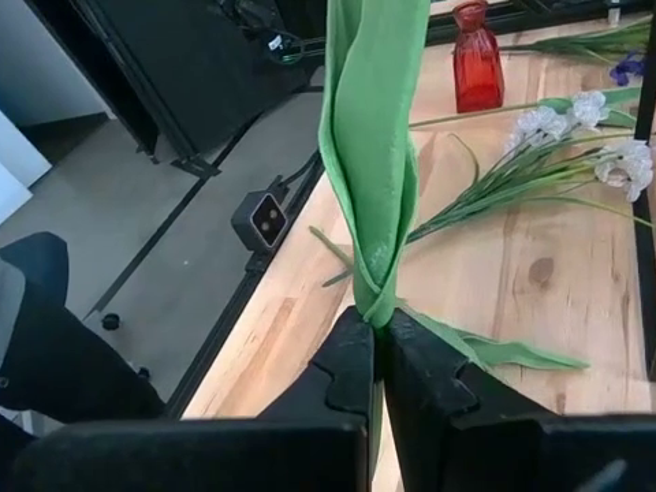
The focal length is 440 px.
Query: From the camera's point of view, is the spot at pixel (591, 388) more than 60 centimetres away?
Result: nope
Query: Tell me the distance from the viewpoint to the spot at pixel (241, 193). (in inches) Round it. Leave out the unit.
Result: 87
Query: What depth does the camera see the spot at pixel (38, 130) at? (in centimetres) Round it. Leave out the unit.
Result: 412
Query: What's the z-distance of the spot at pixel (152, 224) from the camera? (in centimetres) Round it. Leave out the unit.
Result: 230
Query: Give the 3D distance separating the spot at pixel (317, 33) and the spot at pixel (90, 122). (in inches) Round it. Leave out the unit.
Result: 87
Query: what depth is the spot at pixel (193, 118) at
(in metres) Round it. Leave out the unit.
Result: 2.49
